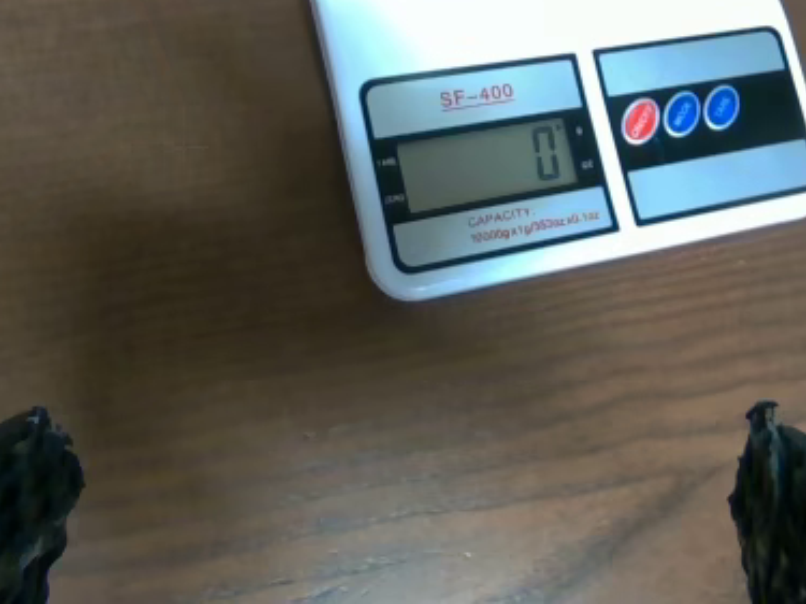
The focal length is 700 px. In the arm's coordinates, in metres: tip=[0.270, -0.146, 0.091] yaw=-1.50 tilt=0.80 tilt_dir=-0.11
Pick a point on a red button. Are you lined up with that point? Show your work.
Red button: at (643, 112)
Going straight down, the gripper lands at: (341, 459)
Gap right in the picture ≈ 0.086 m
Gap up in the picture ≈ 0.101 m
Picture right, in the arm's axes = (cos(yaw), sin(yaw)) = (cos(-1.50), sin(-1.50)) = (0.071, -0.997)
Picture up, in the arm's axes = (-sin(yaw), cos(yaw)) = (0.997, 0.071)
Move = gap right * picture right + gap up * picture up = 0.086 * (0.071, -0.997) + 0.101 * (0.997, 0.071) = (0.107, -0.079) m
Goal = tip + move = (0.270, -0.146) + (0.107, -0.079) = (0.377, -0.225) m
Length of the move = sqrt(0.107^2 + (-0.079)^2) = 0.133 m
Lined up (within 0.02 m)? 0.133 >= 0.02, so no
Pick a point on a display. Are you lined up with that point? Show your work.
Display: at (484, 164)
Going straight down, the gripper lands at: (341, 459)
Gap right in the picture ≈ 0.036 m
Gap up in the picture ≈ 0.081 m
Picture right, in the arm's axes = (cos(yaw), sin(yaw)) = (cos(-1.50), sin(-1.50)) = (0.071, -0.997)
Picture up, in the arm's axes = (-sin(yaw), cos(yaw)) = (0.997, 0.071)
Move = gap right * picture right + gap up * picture up = 0.036 * (0.071, -0.997) + 0.081 * (0.997, 0.071) = (0.083, -0.030) m
Goal = tip + move = (0.270, -0.146) + (0.083, -0.030) = (0.353, -0.176) m
Length of the move = sqrt(0.083^2 + (-0.030)^2) = 0.088 m
Lined up (within 0.02 m)? 0.088 >= 0.02, so no
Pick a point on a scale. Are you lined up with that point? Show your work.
Scale: at (574, 117)
Going straight down, the gripper lands at: (341, 459)
Gap right in the picture ≈ 0.063 m
Gap up in the picture ≈ 0.097 m
Picture right, in the arm's axes = (cos(yaw), sin(yaw)) = (cos(-1.50), sin(-1.50)) = (0.071, -0.997)
Picture up, in the arm's axes = (-sin(yaw), cos(yaw)) = (0.997, 0.071)
Move = gap right * picture right + gap up * picture up = 0.063 * (0.071, -0.997) + 0.097 * (0.997, 0.071) = (0.101, -0.056) m
Goal = tip + move = (0.270, -0.146) + (0.101, -0.056) = (0.371, -0.202) m
Length of the move = sqrt(0.101^2 + (-0.056)^2) = 0.115 m
Lined up (within 0.02 m)? 0.115 >= 0.02, so no
